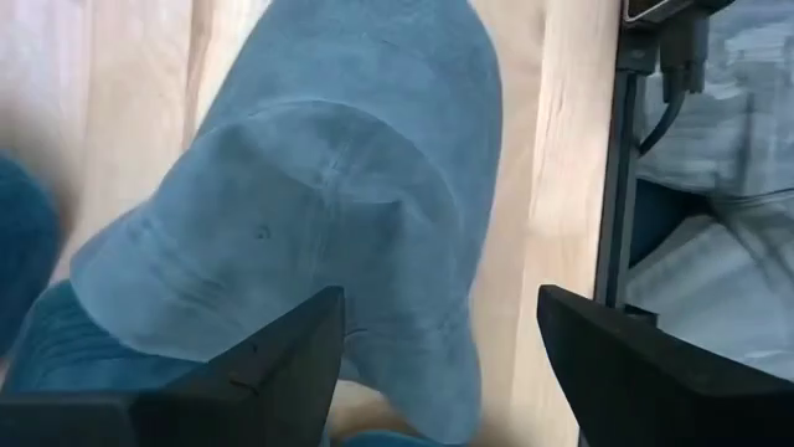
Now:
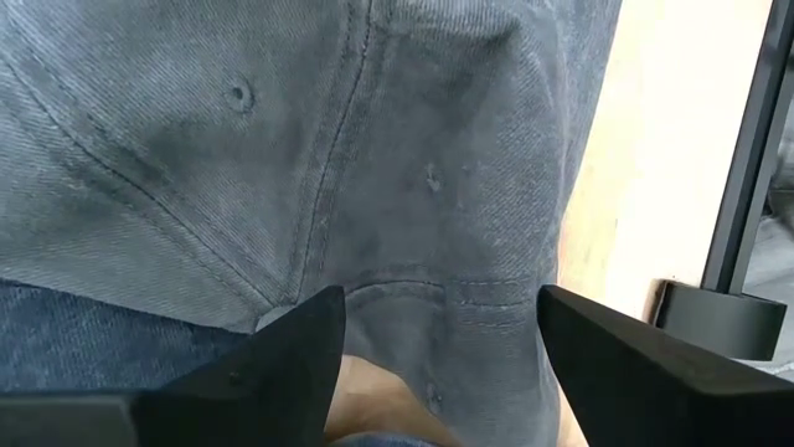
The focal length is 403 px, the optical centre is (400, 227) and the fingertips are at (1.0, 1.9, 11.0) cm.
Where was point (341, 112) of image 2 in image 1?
[321, 231]
